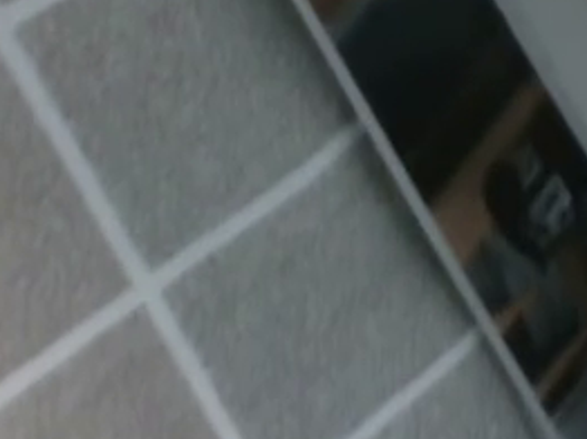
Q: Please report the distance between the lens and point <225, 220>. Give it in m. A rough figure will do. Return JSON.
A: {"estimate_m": 0.19}
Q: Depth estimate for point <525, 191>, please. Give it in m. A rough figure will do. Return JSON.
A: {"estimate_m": 0.22}
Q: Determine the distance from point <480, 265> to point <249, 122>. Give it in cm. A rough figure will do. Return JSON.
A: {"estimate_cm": 5}
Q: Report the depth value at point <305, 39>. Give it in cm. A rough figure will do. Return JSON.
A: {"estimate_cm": 19}
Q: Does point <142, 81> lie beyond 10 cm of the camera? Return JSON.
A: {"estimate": true}
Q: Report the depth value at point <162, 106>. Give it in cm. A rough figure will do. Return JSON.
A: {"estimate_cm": 18}
